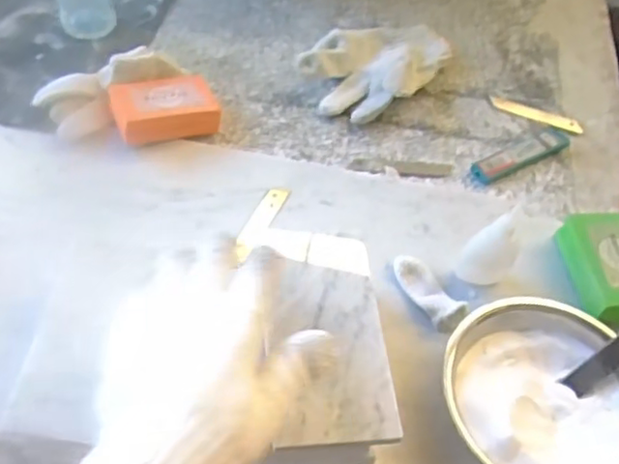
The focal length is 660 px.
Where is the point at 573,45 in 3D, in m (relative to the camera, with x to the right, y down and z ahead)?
(0.305, -0.215, 0.764)

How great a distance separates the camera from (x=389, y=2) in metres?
0.793

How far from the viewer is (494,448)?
17.23 inches

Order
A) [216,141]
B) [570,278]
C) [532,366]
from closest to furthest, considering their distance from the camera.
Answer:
[532,366] < [570,278] < [216,141]

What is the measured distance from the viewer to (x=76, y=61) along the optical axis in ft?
2.250

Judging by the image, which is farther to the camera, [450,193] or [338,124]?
[338,124]

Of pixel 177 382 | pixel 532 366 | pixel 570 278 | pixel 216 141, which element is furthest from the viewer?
pixel 216 141

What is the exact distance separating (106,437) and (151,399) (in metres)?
0.026

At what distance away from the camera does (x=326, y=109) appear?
67.6cm

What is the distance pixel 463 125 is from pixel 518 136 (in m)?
0.056

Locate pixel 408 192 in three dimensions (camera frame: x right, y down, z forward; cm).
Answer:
(9.1, -3.6, 60.2)

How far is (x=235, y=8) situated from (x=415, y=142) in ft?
0.909

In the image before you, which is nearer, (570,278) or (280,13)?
(570,278)

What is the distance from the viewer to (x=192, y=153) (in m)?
0.616

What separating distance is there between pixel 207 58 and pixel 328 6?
16.8 centimetres

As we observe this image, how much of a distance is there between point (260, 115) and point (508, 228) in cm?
28.5

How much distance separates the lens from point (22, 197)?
22.58 inches

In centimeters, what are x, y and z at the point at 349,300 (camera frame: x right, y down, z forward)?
(2.7, 4.5, 43.8)

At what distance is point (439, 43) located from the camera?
72.6 centimetres

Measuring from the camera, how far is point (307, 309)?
0.427m

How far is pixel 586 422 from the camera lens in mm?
473

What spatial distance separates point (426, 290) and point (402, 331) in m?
0.041

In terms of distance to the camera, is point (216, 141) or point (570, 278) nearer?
point (570, 278)
